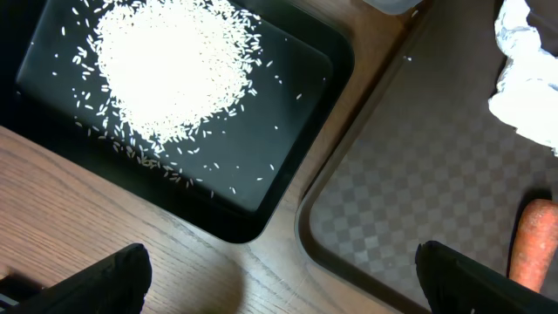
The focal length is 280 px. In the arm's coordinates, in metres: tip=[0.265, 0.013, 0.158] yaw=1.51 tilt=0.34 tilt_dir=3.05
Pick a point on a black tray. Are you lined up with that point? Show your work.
Black tray: pixel (309, 51)
Where the gripper would land: (278, 173)
Error right in the picture ~ 0.025 m
Error up in the picture ~ 0.109 m
Picture right, in the arm's axes = (cos(yaw), sin(yaw)) = (cos(1.51), sin(1.51)) = (0.061, 0.998)
Picture up, in the arm's axes = (-sin(yaw), cos(yaw)) = (-0.998, 0.061)
Move = error right * picture right + error up * picture up = 0.025 * (0.061, 0.998) + 0.109 * (-0.998, 0.061) = (-0.107, 0.032) m
Target = tip + move = (0.265, 0.013) + (-0.107, 0.032) = (0.158, 0.045) m
Distance to move = sqrt((-0.107)**2 + 0.032**2) = 0.112 m
Lined up (within 0.02 m)? 0.112 >= 0.02, so no
